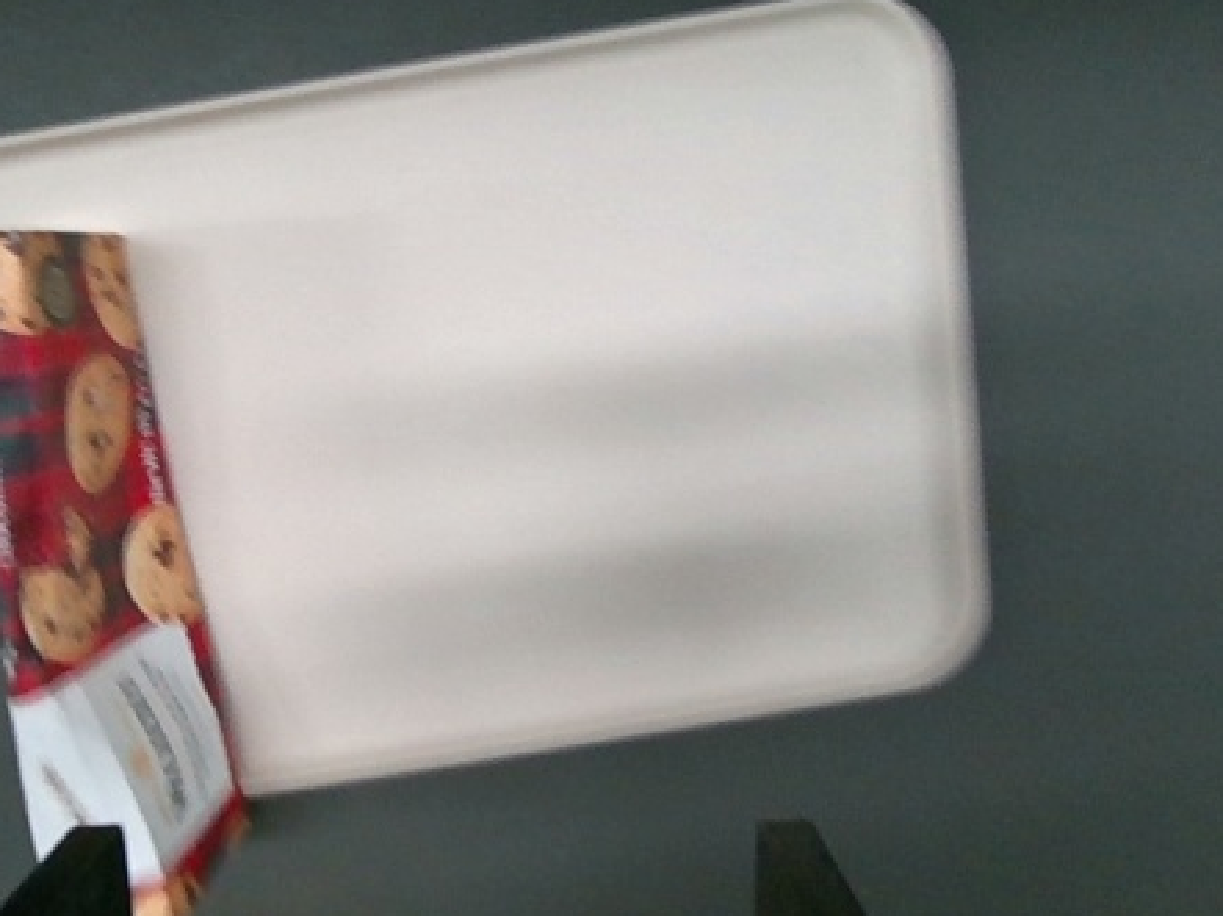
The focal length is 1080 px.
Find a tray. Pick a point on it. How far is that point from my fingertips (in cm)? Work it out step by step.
Where the fingertips would meet: pixel (434, 826), depth ≈ 16.3 cm
Tray: pixel (565, 350), depth ≈ 41.0 cm
Ahead = object depth - fingertip depth = 41.0 - 16.3 = 24.7 cm
Right of the fingertips ≈ 3.2 cm
Down from the fingertips ≈ -10.3 cm
Straight-line distance = √(ahead² + right² + down²) = √(24.7² + 3.2² + (-10.3)²) = 27.0 cm
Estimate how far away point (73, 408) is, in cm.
36.5
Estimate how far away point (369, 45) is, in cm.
38.6
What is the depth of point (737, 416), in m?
0.415
